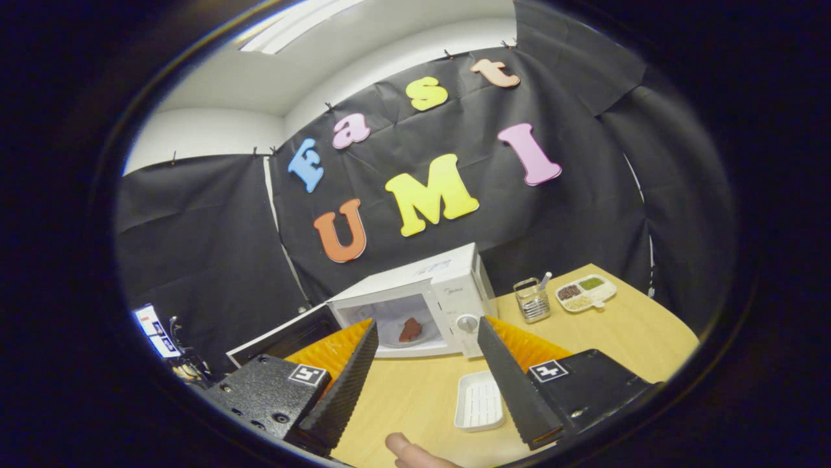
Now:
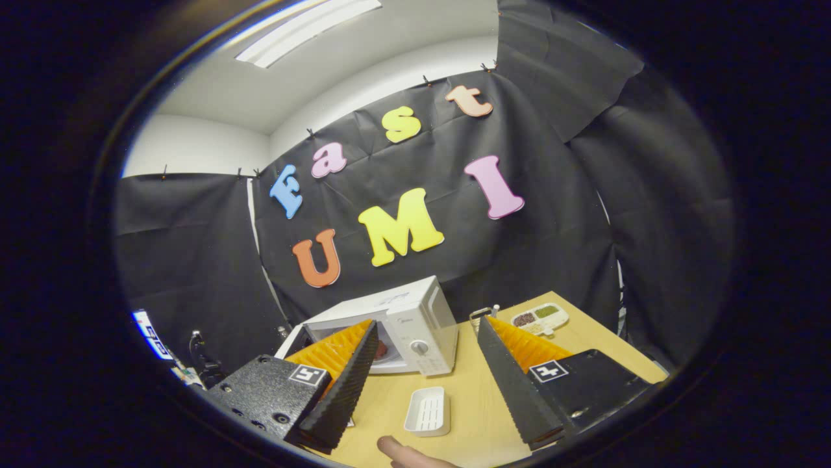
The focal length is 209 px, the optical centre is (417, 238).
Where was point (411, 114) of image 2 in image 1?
[437, 84]
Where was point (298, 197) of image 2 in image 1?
[319, 170]
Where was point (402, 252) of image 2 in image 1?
[434, 220]
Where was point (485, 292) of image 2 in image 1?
[524, 263]
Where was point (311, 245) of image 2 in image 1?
[334, 217]
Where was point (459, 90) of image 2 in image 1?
[484, 62]
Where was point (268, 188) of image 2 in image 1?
[286, 164]
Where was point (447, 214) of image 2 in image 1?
[481, 180]
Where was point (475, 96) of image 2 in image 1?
[501, 69]
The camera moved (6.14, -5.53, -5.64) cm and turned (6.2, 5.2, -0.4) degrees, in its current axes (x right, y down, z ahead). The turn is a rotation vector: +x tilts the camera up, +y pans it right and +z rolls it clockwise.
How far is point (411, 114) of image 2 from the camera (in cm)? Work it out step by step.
Same point in image 1: (437, 84)
Lens distortion: too large to triangulate
Estimated depth ≈ 94.1 cm
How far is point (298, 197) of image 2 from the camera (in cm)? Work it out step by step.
Same point in image 1: (319, 170)
Lens distortion: too large to triangulate
Estimated depth ≈ 104.6 cm
